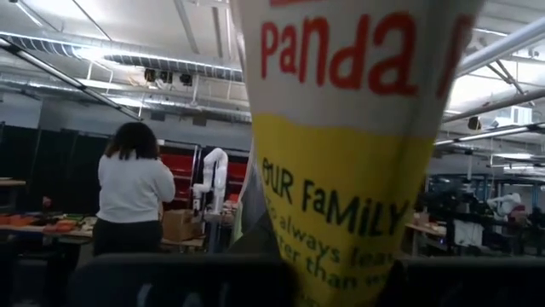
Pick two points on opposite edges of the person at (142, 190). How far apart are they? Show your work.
Real size ≈ 50.8 cm
Edges: (100, 187), (174, 193)
Size in pixels = sqrt((174 - 100)^2 + (193 - 187)^2) = 74 px
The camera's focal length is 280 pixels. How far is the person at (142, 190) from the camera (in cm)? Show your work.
Distance from the camera = focal length * real size / size in pixels = 280 * 50.8 / 74 = 192.2 cm
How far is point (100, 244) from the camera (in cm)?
195.8
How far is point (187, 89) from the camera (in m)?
4.752
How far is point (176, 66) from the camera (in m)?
4.014
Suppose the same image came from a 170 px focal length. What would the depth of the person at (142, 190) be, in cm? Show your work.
Distance from the camera = focal length * real size / size in pixels = 170 * 50.8 / 74 = 116.7 cm
